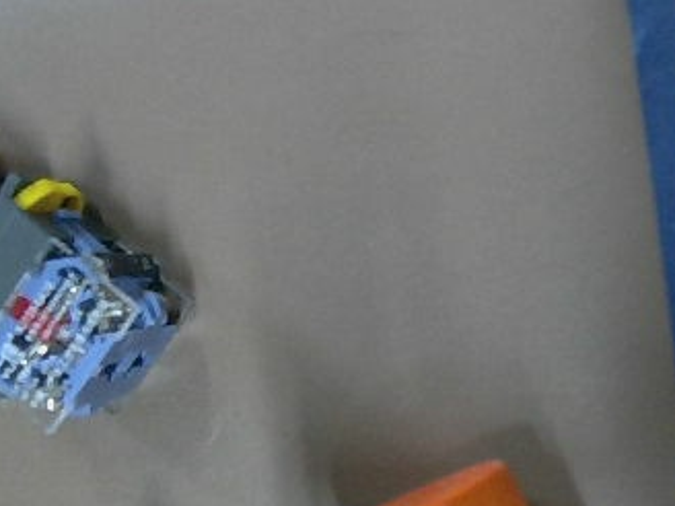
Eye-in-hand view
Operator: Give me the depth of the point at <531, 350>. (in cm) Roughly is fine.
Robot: ~19 cm
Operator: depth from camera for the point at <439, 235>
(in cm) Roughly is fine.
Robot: ~20 cm
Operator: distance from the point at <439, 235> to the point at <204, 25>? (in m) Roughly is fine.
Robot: ~0.07 m
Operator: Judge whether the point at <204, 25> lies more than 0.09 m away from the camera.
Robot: yes
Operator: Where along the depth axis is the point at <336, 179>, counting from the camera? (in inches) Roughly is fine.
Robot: ~8 in
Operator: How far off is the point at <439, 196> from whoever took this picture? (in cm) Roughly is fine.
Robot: ~20 cm
